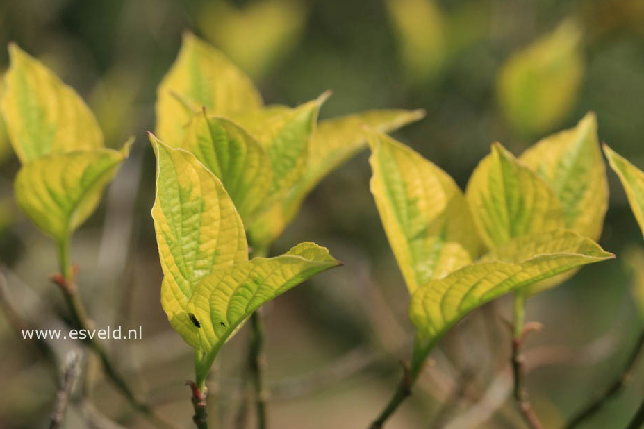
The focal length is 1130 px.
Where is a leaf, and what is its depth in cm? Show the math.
Position in the image: (191, 231)
Opposite edges: (186, 151), (196, 348)
Span in the image = √((196 - 186)² + (348 - 151)²) = 197 px
Physical span ≈ 4.3 cm
Distance from the camera = focal length · physical span / span in the image = 1130 · 4.3 / 197 = 24.7 cm
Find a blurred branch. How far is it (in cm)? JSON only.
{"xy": [524, 393], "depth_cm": 29.2}
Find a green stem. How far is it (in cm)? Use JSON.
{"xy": [259, 391], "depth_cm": 29.8}
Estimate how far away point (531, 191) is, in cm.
27.6
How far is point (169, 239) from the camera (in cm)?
24.5
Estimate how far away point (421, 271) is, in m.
0.273
